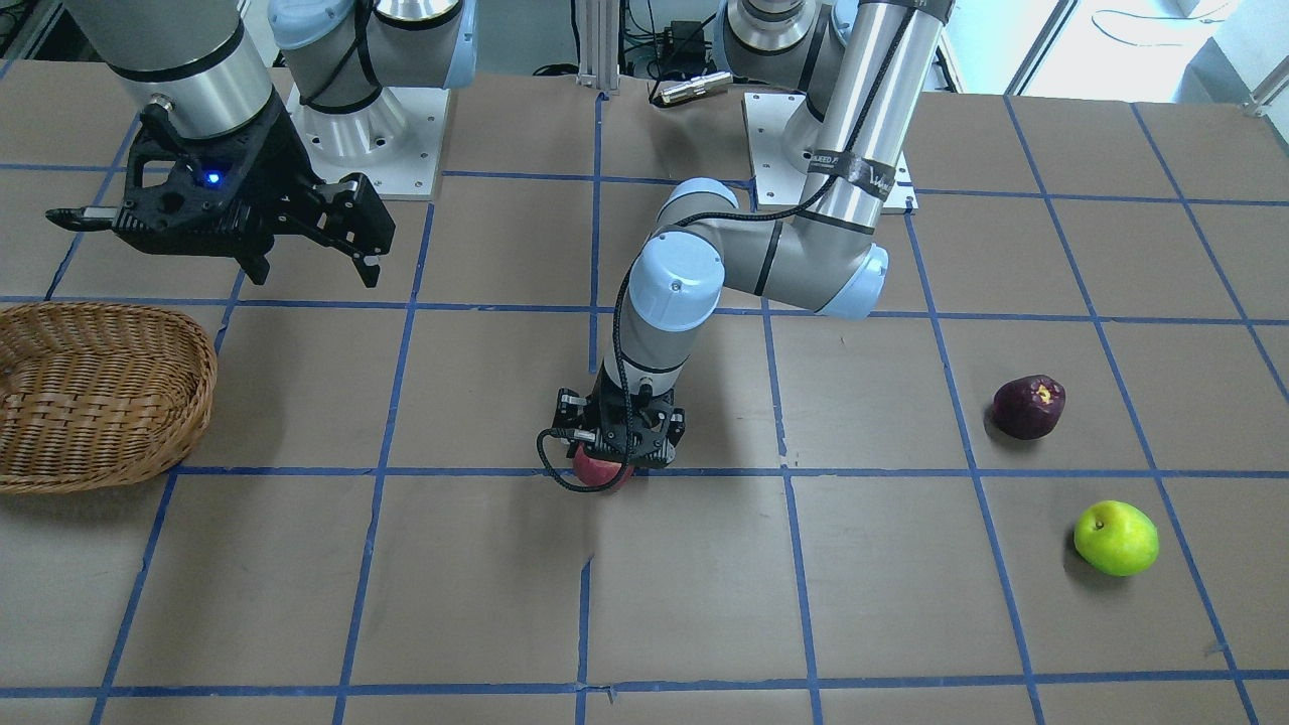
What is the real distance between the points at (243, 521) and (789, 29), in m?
0.900
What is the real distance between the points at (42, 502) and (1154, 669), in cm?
125.3
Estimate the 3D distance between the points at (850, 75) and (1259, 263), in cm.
89.1
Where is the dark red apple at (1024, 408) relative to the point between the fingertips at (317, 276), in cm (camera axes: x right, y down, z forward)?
72.9, 12.4, 27.2
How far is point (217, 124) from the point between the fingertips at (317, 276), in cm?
18.3
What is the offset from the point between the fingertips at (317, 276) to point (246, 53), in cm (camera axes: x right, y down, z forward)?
3.9, -10.6, -17.2
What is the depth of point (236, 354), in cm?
90.8
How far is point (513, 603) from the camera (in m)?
0.771
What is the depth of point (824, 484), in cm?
86.2
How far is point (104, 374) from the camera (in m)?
0.870
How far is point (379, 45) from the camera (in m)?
0.911
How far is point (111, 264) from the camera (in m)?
0.970
